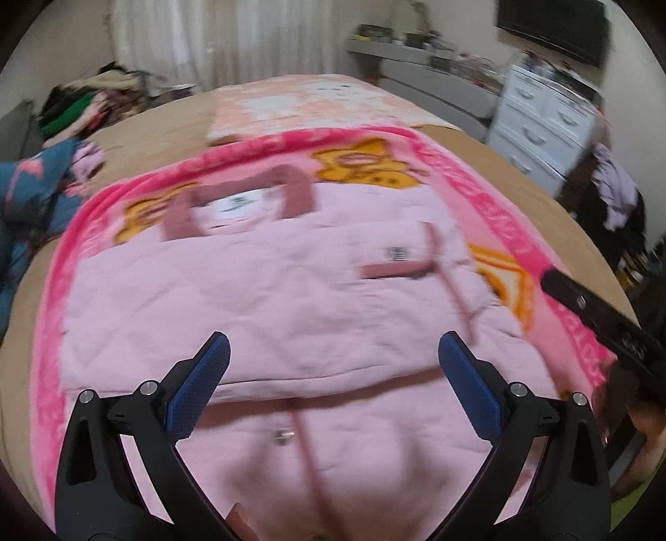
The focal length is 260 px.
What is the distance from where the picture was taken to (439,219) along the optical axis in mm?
296

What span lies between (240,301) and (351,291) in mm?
92

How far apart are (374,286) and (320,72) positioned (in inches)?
106.72

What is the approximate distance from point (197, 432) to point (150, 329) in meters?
0.098

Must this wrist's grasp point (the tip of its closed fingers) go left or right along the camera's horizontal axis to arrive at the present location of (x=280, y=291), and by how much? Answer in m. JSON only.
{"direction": "left", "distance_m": 0.042}

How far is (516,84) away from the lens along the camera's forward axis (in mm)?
824

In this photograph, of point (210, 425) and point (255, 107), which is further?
point (255, 107)

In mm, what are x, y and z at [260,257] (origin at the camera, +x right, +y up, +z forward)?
(-64, 7, 223)

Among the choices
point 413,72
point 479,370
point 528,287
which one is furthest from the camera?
point 413,72

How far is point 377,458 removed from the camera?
15.7cm

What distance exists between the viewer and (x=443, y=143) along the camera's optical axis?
587 mm

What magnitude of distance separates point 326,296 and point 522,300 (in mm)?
273

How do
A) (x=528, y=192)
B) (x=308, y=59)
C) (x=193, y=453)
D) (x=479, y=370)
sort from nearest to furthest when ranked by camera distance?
(x=479, y=370) < (x=193, y=453) < (x=528, y=192) < (x=308, y=59)

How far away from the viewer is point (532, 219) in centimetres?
39.9

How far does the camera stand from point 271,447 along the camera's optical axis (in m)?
0.163

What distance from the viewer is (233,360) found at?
17.0cm

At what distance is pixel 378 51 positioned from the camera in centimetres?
163.9

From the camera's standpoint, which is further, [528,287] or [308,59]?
[308,59]

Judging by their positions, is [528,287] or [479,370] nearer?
[479,370]

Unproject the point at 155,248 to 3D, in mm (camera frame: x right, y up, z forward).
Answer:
(-192, 18, 231)

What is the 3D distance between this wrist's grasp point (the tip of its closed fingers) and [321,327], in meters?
0.068

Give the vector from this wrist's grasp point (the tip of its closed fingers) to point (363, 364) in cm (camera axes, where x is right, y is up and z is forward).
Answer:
(2.2, -3.7, 4.5)

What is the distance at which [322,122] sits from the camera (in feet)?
2.060

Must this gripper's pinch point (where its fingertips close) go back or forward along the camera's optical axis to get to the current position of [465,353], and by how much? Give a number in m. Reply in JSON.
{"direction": "back", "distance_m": 0.042}

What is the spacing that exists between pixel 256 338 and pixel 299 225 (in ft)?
0.401

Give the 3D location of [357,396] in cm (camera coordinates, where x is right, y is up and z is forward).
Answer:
(2.1, -11.0, 19.5)

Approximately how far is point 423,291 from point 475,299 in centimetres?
9.1
